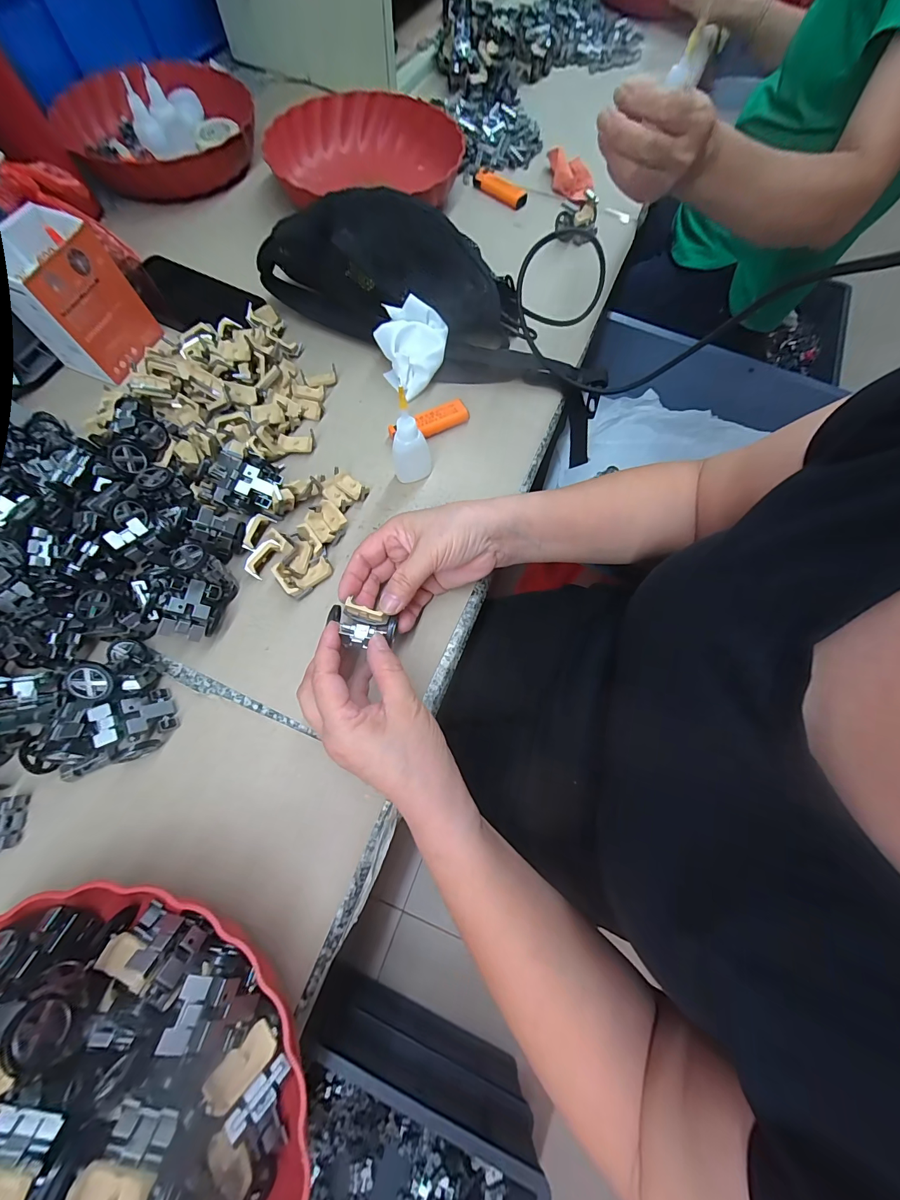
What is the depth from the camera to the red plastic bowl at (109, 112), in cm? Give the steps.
Edge pixels: (51, 124), (255, 124)
Physical size parallel to the image plane ≈ 28.0 cm
Size in pixels = 255 − 51 = 204 px
Focal length ≈ 380 px
Depth = focal length × physical size / size in pixels = 380 × 28.0 / 204 = 52.2 cm
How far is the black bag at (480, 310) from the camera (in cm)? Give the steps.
Edge pixels: (273, 226), (595, 405)
Physical size parallel to the image plane ≈ 39.9 cm
Size in pixels = √((595 − 273)² + (405 − 226)²) = 368 px
Depth = focal length × physical size / size in pixels = 380 × 39.9 / 368 = 41.2 cm
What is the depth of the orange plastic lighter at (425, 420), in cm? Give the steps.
Edge pixels: (390, 438), (466, 408)
Physical size parallel to the image plane ≈ 8.2 cm
Size in pixels = √((466 − 390)² + (438 − 408)²) = 82 px
Depth = focal length × physical size / size in pixels = 380 × 8.2 / 82 = 38.0 cm
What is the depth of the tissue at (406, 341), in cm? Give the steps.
Edge pixels: (409, 294), (409, 402)
Physical size parallel to the image plane ≈ 11.0 cm
Size in pixels = 402 − 294 = 108 px
Depth = focal length × physical size / size in pixels = 380 × 11.0 / 108 = 38.7 cm
